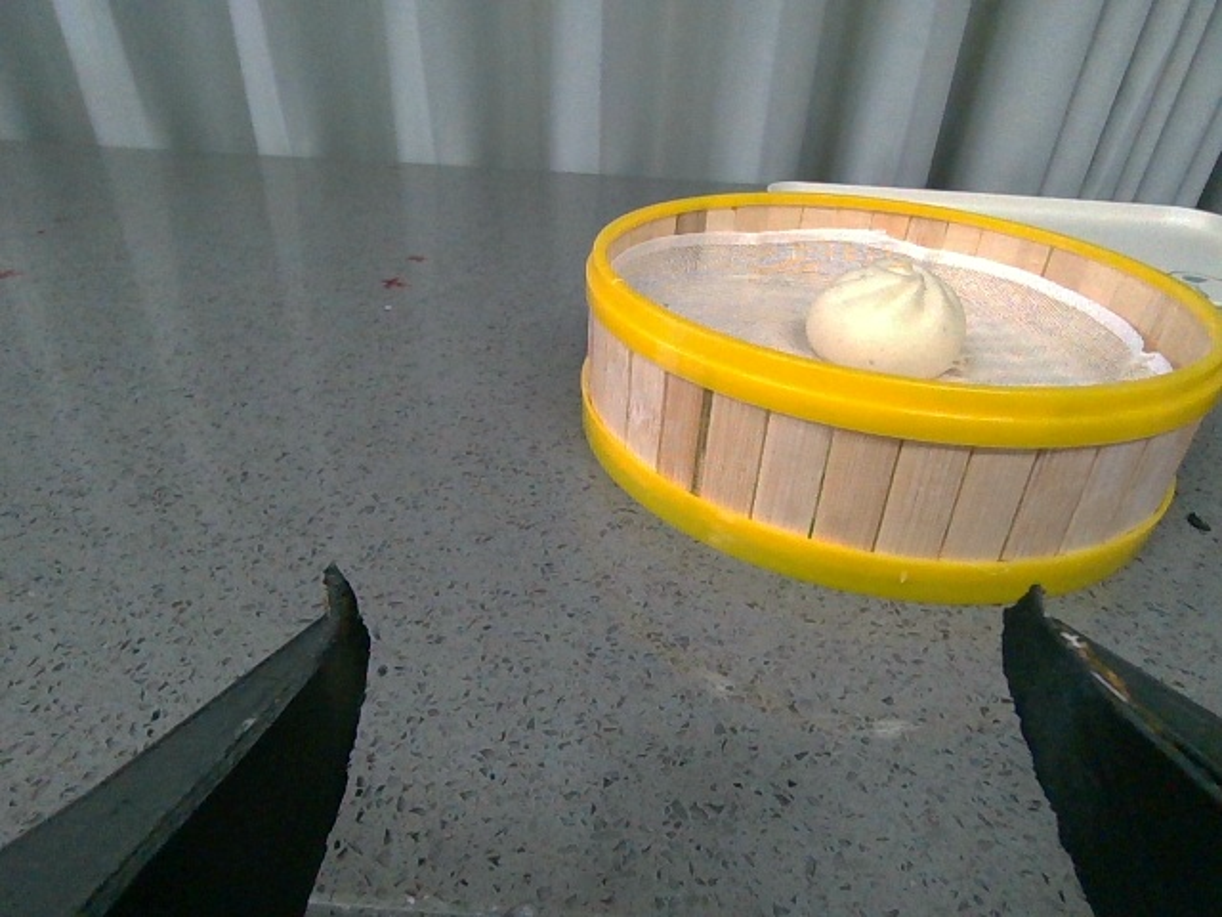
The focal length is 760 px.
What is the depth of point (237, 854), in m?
0.071
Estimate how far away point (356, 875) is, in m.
0.146
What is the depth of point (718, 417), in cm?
21.9
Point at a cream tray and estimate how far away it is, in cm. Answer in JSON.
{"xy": [1165, 226], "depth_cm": 64.0}
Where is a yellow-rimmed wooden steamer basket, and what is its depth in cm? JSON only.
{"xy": [841, 478], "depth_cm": 20.8}
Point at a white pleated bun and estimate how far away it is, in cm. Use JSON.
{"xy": [886, 319], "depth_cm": 27.1}
